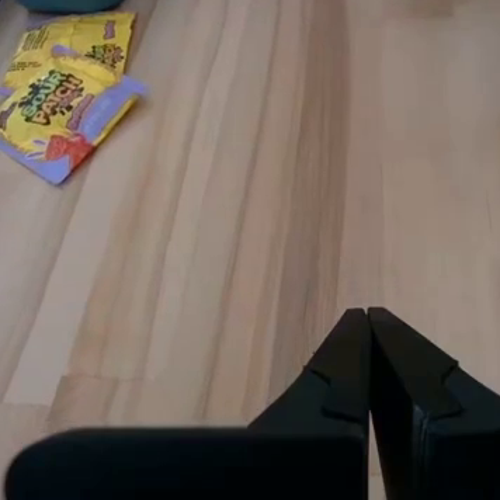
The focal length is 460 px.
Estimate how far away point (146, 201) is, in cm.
23.8
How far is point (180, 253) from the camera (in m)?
0.221
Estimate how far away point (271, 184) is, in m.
0.237
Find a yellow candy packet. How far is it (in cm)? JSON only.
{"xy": [56, 115], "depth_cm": 26.3}
